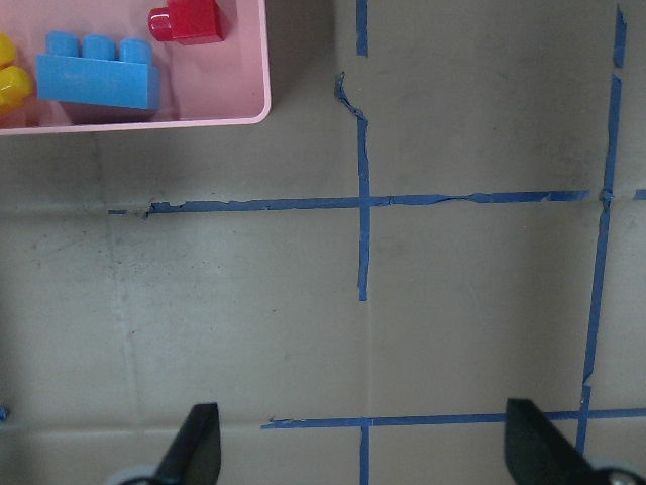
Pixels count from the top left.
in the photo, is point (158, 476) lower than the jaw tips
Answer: yes
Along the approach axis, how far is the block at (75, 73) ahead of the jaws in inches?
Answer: 10.2
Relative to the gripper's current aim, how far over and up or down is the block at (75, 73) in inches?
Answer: left by 8.9, up by 6.9
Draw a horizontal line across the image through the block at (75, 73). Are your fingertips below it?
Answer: yes
